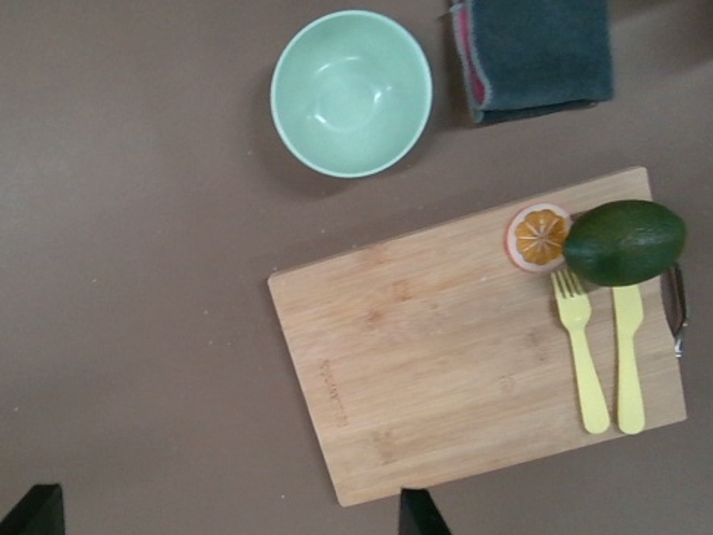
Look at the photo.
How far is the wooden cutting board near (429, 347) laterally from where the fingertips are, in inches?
Right: 6.0 inches
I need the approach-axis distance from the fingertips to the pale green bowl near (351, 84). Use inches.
12.7 inches
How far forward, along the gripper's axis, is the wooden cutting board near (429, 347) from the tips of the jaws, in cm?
34.4 centimetres
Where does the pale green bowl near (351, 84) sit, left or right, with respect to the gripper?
Right
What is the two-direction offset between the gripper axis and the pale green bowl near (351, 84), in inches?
Right: 3.0 inches, up: 7.7 inches
